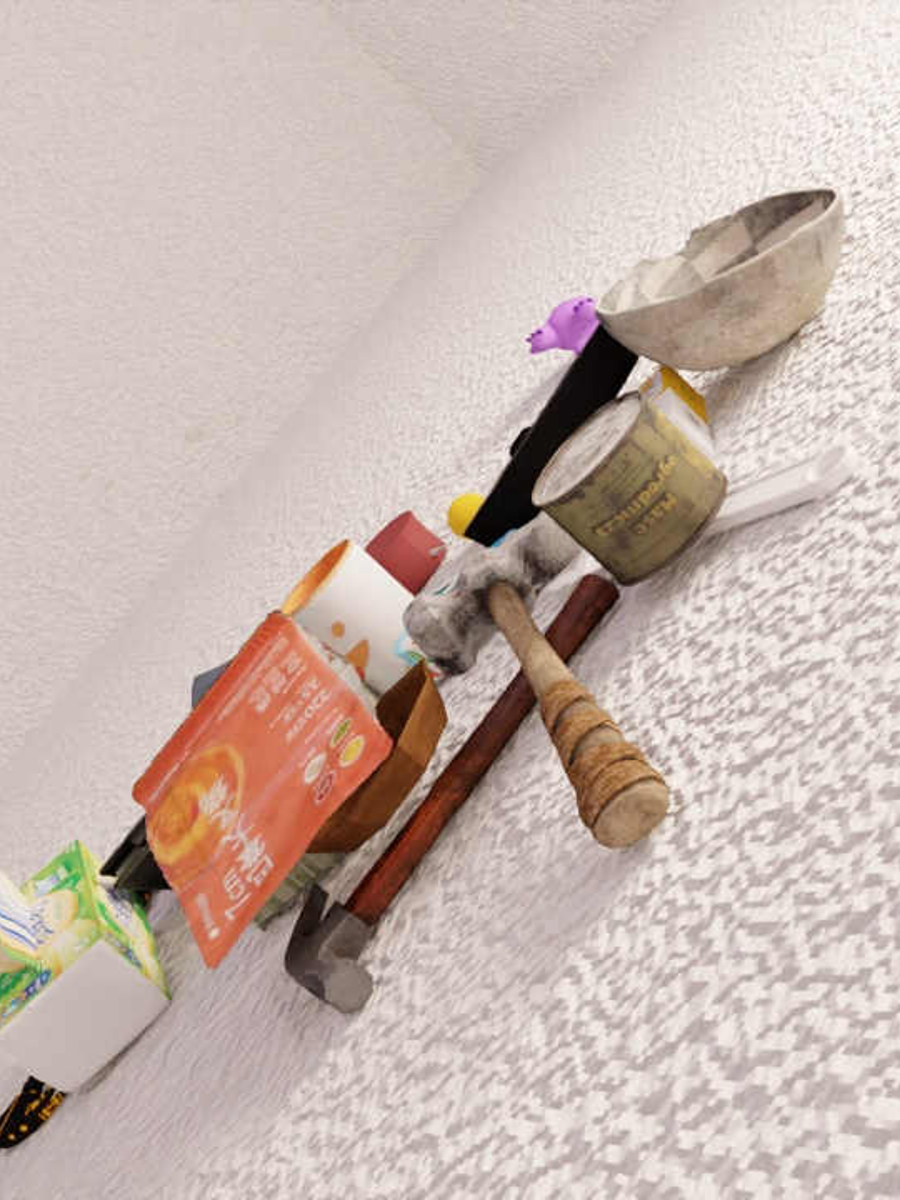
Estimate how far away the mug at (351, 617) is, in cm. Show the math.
Opposite edges: (309, 570), (417, 664)
Physical span ≈ 11.1 cm
Span in pixels = √((417 − 309)² + (664 − 570)²) = 143 px
Focal length ≈ 1530 px
Depth = focal length × physical span / span in pixels = 1530 × 11.1 / 143 = 118.8 cm
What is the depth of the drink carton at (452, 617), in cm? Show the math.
Opposite edges: (507, 545), (435, 672)
Physical span ≈ 10.5 cm
Span in pixels = √((507 − 435)² + (672 − 545)²) = 146 px
Depth = focal length × physical span / span in pixels = 1530 × 10.5 / 146 = 110.0 cm
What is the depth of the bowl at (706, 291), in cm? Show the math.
Opposite edges: (613, 337), (841, 199)
Physical span ≈ 18.2 cm
Span in pixels = √((841 − 613)² + (337 − 199)²) = 267 px
Depth = focal length × physical span / span in pixels = 1530 × 18.2 / 267 = 104.3 cm
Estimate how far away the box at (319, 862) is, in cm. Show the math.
Opposite edges: (367, 689), (265, 929)
Physical span ≈ 18.6 cm
Span in pixels = √((367 − 265)² + (929 − 689)²) = 261 px
Depth = focal length × physical span / span in pixels = 1530 × 18.6 / 261 = 109.0 cm
